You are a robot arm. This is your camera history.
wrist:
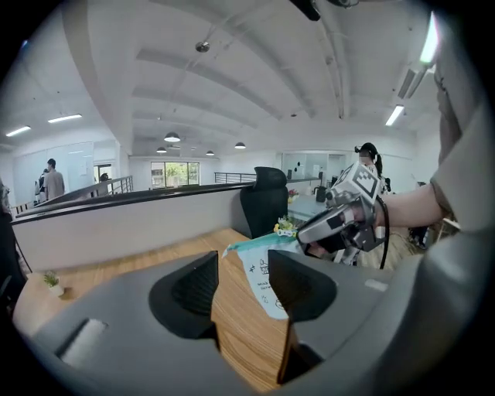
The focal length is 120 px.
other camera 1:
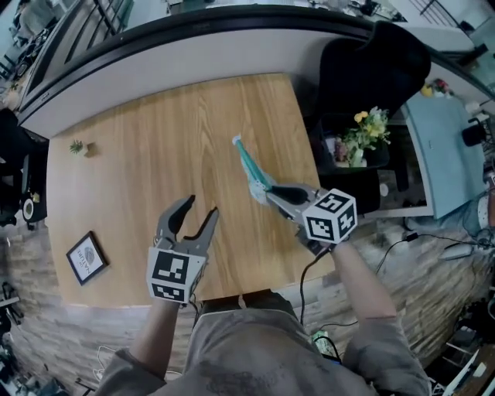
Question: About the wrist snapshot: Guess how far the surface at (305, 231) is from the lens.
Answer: 0.17 m from the camera.

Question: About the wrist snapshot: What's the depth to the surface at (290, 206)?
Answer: It's 1.25 m away.

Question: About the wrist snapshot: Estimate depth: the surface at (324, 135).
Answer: 3.92 m, roughly.

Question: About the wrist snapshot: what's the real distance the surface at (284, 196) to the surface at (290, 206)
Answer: roughly 0.31 m

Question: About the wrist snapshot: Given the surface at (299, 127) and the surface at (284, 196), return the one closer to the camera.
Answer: That's the surface at (284, 196).

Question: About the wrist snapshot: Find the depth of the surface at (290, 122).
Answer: It's 4.63 m away.

